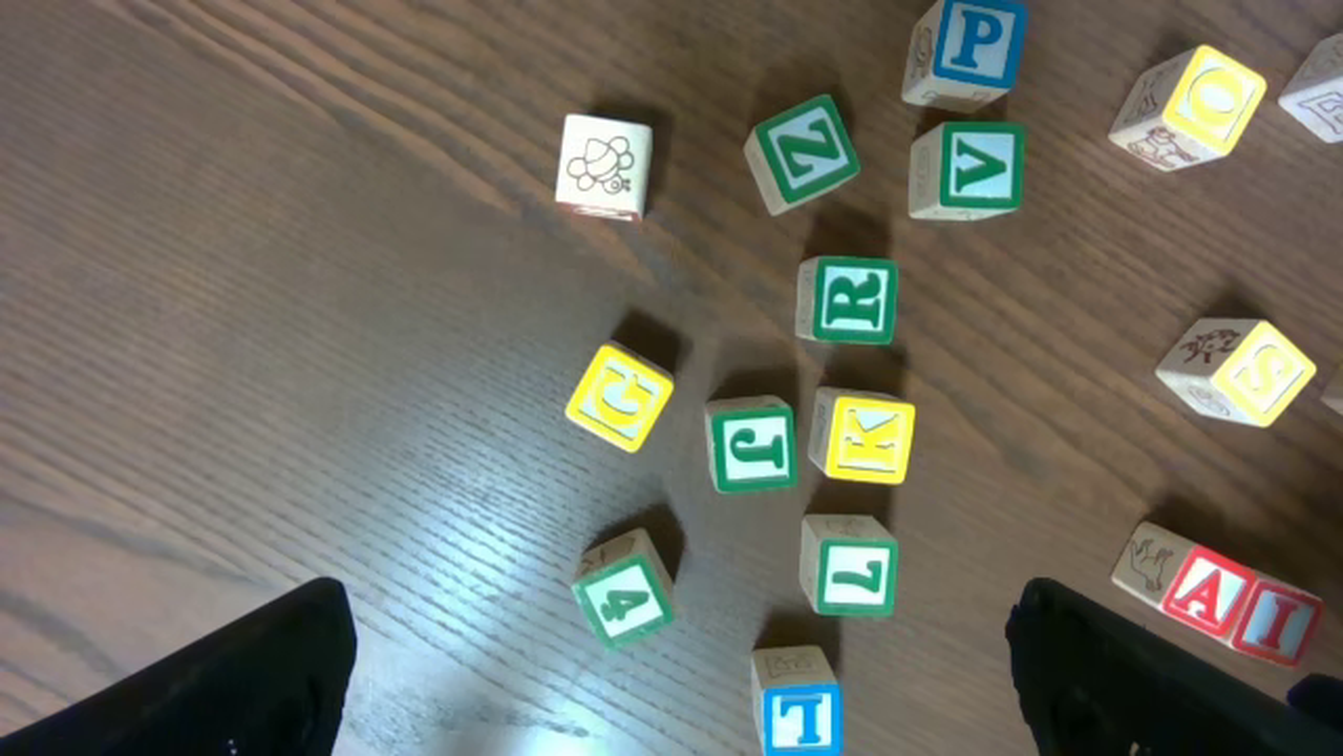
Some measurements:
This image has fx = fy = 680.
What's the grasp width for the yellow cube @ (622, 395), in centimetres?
For the yellow cube @ (622, 395), the width is 3.0 centimetres.
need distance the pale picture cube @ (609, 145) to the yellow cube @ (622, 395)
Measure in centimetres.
The segment joining the pale picture cube @ (609, 145) and the yellow cube @ (622, 395) has a length of 8.7 centimetres.
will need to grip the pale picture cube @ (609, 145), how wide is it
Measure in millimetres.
The span of the pale picture cube @ (609, 145) from edge to edge is 31 millimetres.
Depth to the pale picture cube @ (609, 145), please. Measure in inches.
From the lens, the pale picture cube @ (609, 145) is about 9.3 inches away.
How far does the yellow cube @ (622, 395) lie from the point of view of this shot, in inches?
The camera is separated from the yellow cube @ (622, 395) by 9.7 inches.
